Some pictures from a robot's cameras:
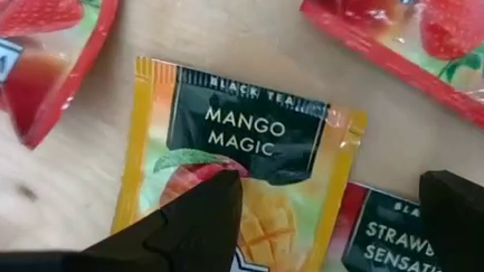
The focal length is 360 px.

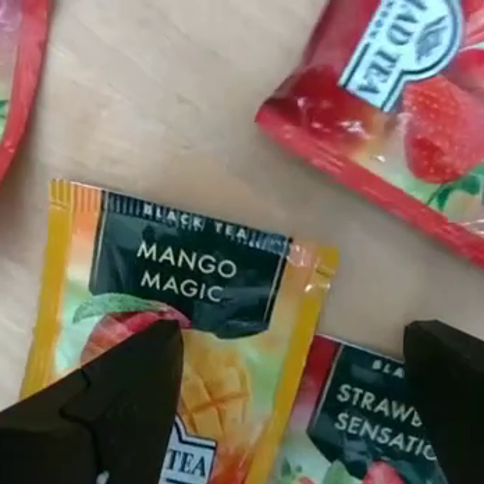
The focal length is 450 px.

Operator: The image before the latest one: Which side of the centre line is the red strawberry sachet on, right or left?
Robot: right
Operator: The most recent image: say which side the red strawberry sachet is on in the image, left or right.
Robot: right
